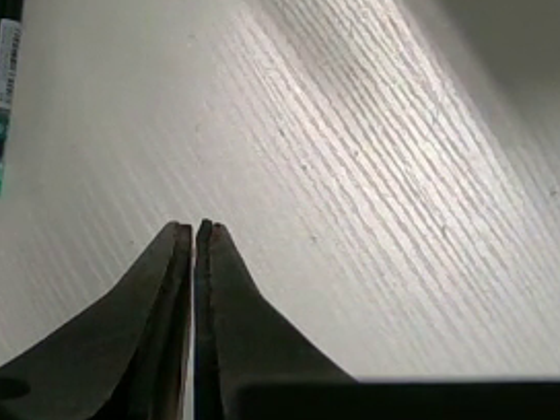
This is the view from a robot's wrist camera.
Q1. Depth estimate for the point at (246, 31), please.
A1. About 0.268 m

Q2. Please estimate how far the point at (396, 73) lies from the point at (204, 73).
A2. About 0.064 m

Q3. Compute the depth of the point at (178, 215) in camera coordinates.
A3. About 0.265 m

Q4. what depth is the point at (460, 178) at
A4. About 0.266 m

